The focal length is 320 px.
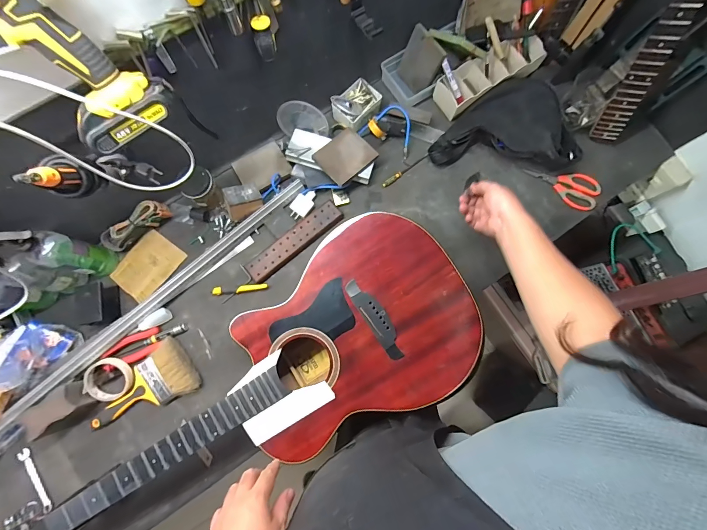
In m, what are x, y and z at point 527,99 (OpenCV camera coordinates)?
(0.415, -0.395, 0.766)

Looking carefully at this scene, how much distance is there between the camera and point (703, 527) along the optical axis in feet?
0.518

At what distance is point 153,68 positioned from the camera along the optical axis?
1.539ft

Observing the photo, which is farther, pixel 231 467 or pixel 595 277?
pixel 595 277

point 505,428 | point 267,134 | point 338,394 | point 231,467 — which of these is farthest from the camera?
point 267,134

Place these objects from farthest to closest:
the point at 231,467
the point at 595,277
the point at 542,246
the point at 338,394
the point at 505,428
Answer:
the point at 595,277
the point at 231,467
the point at 338,394
the point at 542,246
the point at 505,428

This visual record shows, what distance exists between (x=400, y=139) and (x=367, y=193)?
15.9 cm

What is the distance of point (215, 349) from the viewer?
0.711 metres

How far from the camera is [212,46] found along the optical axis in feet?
1.636

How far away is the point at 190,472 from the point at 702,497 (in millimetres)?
782

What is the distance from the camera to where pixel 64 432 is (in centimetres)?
66.8

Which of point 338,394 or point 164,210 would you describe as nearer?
point 338,394

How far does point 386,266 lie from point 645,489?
0.471 metres

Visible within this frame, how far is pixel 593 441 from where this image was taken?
0.730 feet

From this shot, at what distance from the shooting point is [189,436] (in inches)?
22.66

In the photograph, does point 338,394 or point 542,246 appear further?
point 338,394

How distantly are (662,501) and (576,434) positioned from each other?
0.195 feet

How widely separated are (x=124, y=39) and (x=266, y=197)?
0.357m

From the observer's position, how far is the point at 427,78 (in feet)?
2.539

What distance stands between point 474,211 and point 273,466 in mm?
588

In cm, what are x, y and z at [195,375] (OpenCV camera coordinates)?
(-33.9, 23.6, 68.9)

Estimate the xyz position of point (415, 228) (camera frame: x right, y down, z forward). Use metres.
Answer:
(0.122, -0.073, 0.636)

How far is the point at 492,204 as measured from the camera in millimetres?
588
